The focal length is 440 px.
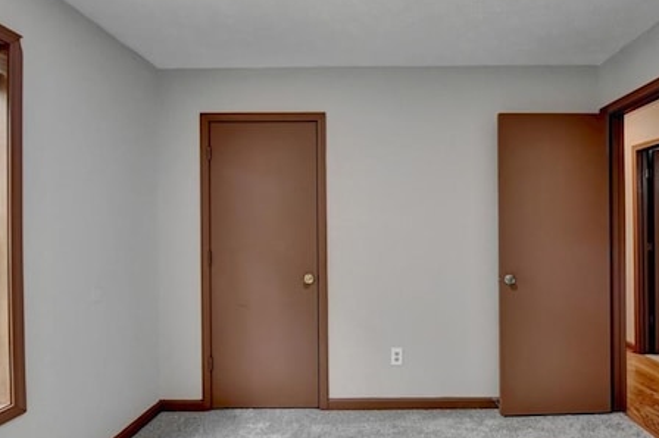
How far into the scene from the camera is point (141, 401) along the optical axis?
117 inches

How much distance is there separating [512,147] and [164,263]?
257cm

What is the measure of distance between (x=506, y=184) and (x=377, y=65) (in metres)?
1.22

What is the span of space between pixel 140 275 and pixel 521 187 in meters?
2.60

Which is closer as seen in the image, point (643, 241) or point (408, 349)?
point (408, 349)

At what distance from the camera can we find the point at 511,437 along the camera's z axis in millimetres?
2646

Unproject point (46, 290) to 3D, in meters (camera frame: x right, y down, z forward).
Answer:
(-1.31, 0.33, 2.14)

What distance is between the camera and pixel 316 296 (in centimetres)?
316

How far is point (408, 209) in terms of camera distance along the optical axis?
3.12 metres

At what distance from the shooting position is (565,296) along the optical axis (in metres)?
2.92

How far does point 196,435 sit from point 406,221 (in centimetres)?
193

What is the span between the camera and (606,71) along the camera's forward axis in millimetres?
2912

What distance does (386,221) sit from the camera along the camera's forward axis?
123 inches

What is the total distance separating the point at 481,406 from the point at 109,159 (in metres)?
2.89

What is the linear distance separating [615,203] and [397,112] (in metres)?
1.62

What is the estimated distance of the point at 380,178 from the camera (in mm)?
3132

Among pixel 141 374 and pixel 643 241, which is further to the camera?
pixel 643 241

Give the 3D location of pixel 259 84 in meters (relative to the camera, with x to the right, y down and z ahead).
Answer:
(-0.49, -0.96, 3.19)

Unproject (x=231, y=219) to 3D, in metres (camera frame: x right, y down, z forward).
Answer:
(-0.69, 0.00, 3.22)

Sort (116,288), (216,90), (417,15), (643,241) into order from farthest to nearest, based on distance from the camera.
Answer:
(643,241) → (216,90) → (116,288) → (417,15)

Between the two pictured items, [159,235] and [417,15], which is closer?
[417,15]

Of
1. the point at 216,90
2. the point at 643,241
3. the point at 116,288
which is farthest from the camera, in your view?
the point at 643,241

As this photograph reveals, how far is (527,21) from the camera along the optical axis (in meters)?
2.35
